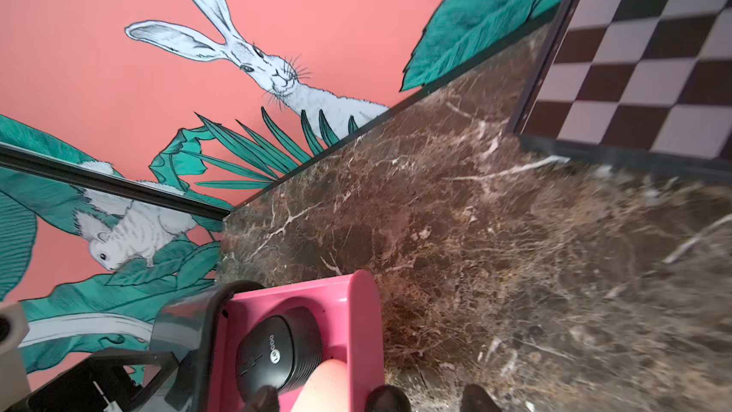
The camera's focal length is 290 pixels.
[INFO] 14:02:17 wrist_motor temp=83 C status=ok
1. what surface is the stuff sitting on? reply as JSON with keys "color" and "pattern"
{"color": "brown", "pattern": "marbled"}
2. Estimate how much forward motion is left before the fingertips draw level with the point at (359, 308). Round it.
10 cm
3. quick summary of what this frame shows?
A tilted view of a brown marbled surface with a pink container holding a black computer mouse, a checkered board in the corner, and a coral wall with animals and green leaves on it.
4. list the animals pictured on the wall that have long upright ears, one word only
Rabbit
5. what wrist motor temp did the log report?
The log reported a wrist motor temp of 83 C.
